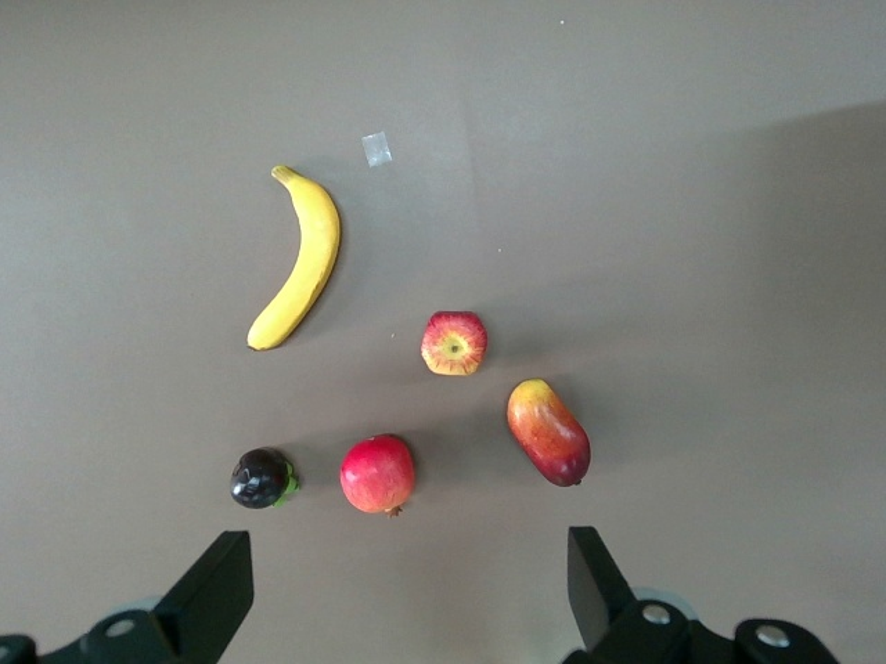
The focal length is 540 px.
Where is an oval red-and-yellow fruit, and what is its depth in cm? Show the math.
Location: (546, 429)
Opposite edges: (515, 388), (582, 478)
Size in pixels = √((582 − 515)² + (478 − 388)²) = 112 px
Actual size ≈ 11.5 cm
Depth = focal length × actual size ÷ size in pixels = 540 × 11.5 ÷ 112 = 55.4 cm
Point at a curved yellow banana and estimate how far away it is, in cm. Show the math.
Location: (281, 317)
Opposite edges: (286, 337), (309, 180)
Size in pixels = √((309 − 286)² + (337 − 180)²) = 159 px
Actual size ≈ 15.9 cm
Depth = focal length × actual size ÷ size in pixels = 540 × 15.9 ÷ 159 = 54.0 cm
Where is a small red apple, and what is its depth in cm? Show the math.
Location: (453, 345)
Opposite edges: (421, 343), (486, 343)
Size in pixels = 486 − 421 = 65 px
Actual size ≈ 6.3 cm
Depth = focal length × actual size ÷ size in pixels = 540 × 6.3 ÷ 65 = 52.3 cm
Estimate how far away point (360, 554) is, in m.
0.629
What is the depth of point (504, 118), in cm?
53.0
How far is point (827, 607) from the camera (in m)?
0.622
